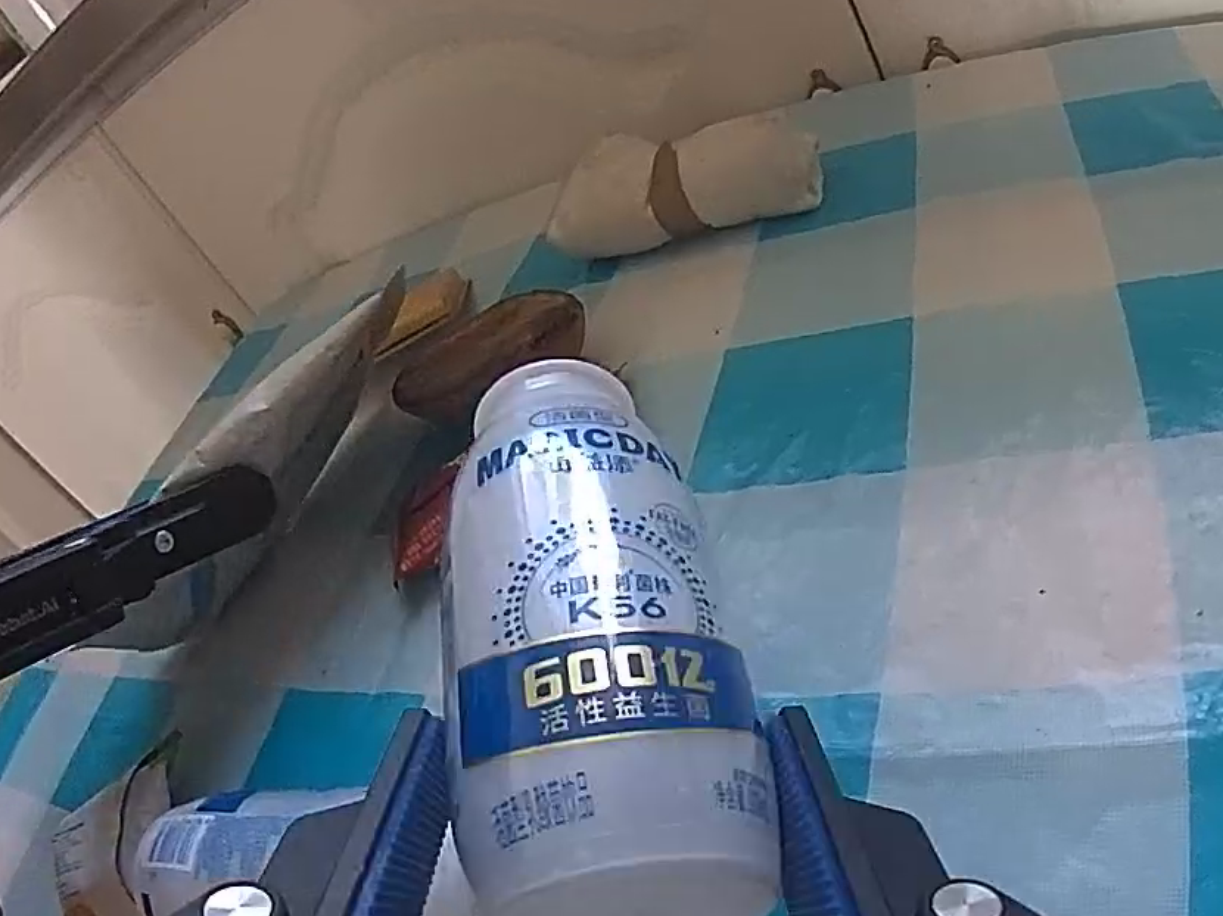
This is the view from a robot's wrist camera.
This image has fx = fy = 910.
Would recording the width of the white bottle @ (x=613, y=791) in place of the width of the blue label @ (x=581, y=685) overestimate or underestimate the true width of the blue label @ (x=581, y=685)?
A) underestimate
B) overestimate
B
In a smallest-to-largest lineup, would putting the white bottle @ (x=613, y=791) after the blue label @ (x=581, y=685) be a mistake?
A) no
B) yes
A
